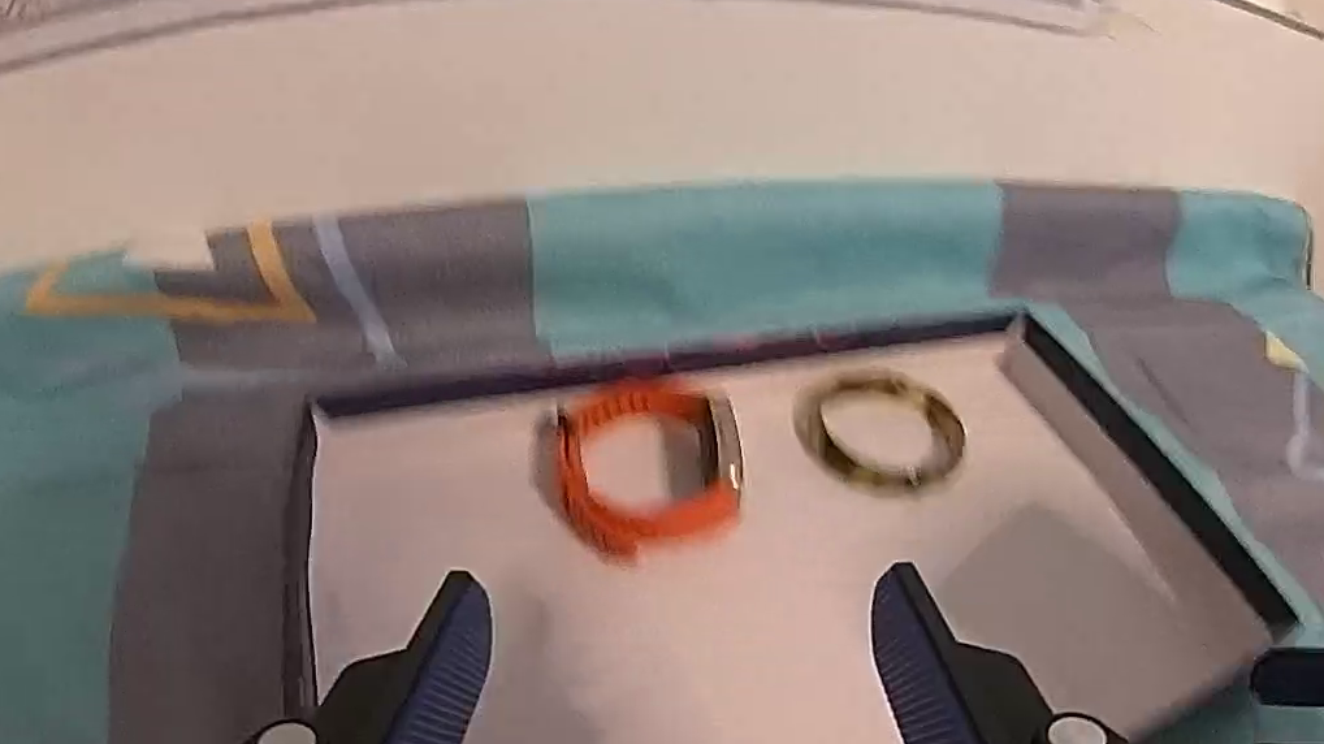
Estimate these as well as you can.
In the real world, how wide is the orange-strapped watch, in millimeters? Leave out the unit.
61
